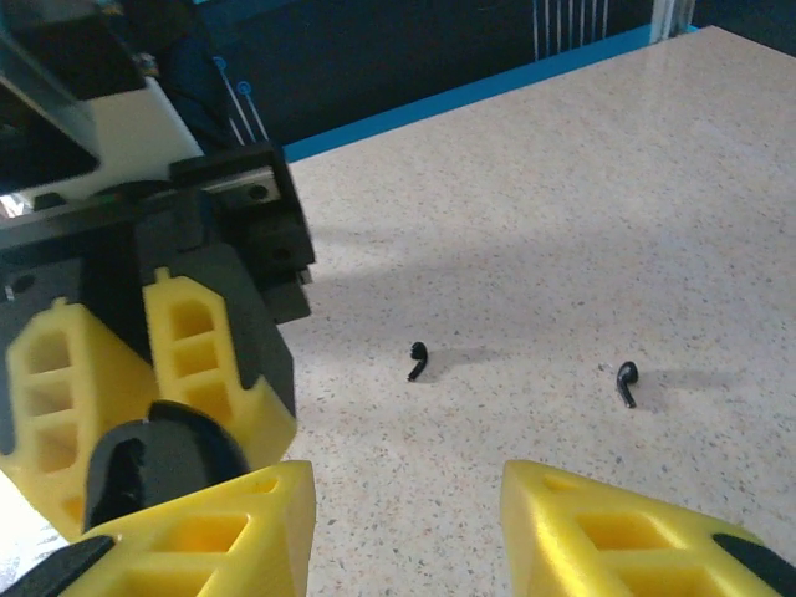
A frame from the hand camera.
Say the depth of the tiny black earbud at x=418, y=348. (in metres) 0.391 m.
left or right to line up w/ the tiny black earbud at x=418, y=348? Right.
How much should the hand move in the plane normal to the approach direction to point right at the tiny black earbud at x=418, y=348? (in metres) Right: 0.012 m and down: 0.133 m.
